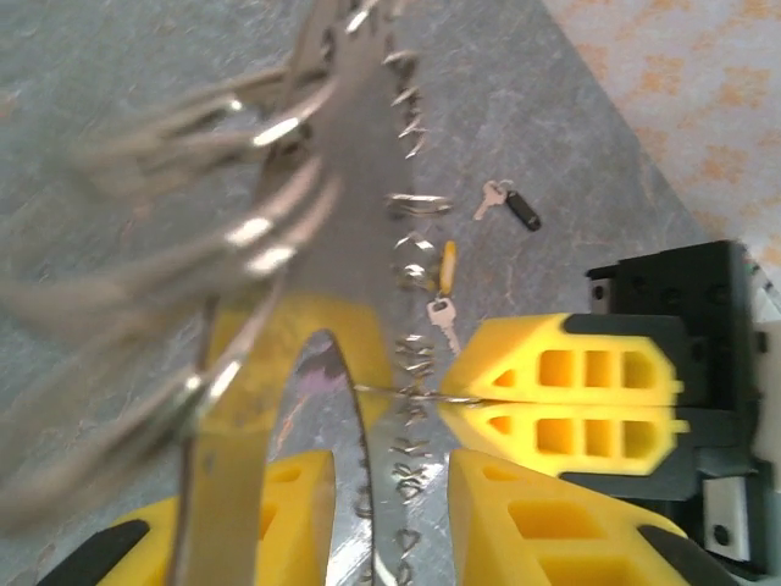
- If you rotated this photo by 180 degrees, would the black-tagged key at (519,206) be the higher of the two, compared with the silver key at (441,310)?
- No
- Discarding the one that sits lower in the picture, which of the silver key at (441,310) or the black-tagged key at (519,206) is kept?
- The black-tagged key
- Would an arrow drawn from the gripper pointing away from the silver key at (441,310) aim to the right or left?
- Left
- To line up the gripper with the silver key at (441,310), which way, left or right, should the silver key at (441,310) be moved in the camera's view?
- Left
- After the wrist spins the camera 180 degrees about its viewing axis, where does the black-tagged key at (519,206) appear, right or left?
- Left
